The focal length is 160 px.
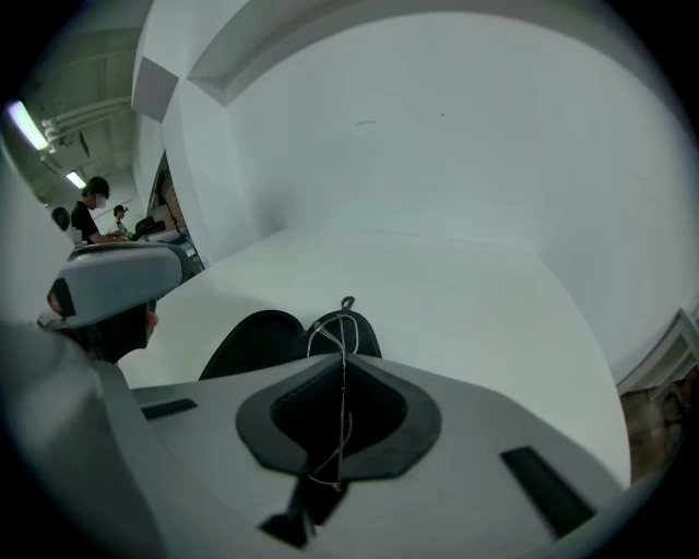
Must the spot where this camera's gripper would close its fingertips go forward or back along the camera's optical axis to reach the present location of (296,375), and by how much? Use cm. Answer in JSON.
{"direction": "back", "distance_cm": 3.0}

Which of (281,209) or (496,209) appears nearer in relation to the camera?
(496,209)

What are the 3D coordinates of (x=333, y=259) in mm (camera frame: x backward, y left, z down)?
(-357, 35, -34)

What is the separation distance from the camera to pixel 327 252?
0.387 metres

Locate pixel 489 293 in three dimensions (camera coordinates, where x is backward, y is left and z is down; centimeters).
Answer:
(-22.0, -22.6, 2.9)

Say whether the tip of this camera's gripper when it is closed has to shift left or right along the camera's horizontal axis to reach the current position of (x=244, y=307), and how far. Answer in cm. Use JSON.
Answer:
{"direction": "left", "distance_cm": 17.5}

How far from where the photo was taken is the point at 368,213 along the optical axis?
42.7cm

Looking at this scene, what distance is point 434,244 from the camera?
1.183ft

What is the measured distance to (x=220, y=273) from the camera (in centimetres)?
36.0

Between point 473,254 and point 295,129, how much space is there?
0.565 metres

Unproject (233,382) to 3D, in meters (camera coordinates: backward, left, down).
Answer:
(-0.059, 0.054, 0.050)

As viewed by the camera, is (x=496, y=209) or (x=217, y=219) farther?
(x=217, y=219)

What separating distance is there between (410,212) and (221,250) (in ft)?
2.302

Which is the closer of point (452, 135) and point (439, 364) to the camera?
point (439, 364)

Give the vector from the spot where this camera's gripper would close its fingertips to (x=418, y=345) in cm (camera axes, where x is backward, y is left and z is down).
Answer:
(-6.9, -8.7, 2.9)

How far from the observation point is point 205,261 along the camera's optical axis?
0.642 metres

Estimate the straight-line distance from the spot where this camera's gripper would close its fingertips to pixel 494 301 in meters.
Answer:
0.248

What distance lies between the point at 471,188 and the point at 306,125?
0.444 m

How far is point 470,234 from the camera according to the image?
1.105 feet

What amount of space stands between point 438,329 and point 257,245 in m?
0.533

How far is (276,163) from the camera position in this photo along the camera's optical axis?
0.453 m

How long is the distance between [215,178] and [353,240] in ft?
1.951

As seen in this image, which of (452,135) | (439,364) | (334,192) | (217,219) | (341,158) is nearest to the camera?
(439,364)

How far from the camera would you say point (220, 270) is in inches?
14.78

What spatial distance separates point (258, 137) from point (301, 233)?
1.242 feet

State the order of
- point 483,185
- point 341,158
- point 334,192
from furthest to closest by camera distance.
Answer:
point 334,192
point 341,158
point 483,185

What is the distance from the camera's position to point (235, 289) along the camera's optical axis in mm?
299
